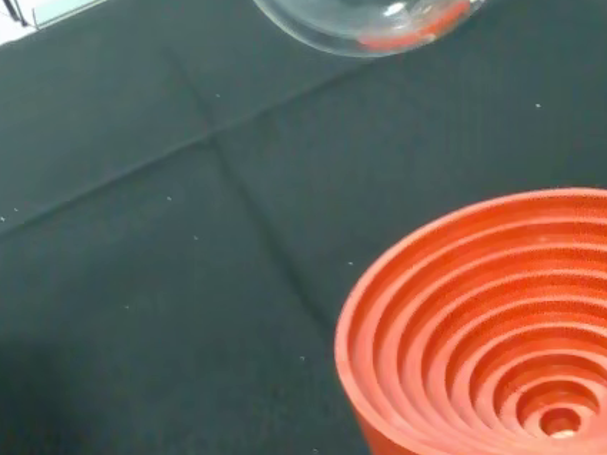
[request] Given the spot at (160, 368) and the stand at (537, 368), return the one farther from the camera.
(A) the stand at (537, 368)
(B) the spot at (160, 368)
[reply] (B) the spot at (160, 368)
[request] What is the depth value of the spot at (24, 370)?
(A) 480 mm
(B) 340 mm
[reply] (B) 340 mm
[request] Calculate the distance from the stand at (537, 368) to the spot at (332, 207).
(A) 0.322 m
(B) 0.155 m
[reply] (B) 0.155 m
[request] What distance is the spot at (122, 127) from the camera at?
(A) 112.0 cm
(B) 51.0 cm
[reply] (B) 51.0 cm
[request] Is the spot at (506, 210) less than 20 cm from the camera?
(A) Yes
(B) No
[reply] (B) No
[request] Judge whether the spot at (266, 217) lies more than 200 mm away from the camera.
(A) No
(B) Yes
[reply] (B) Yes
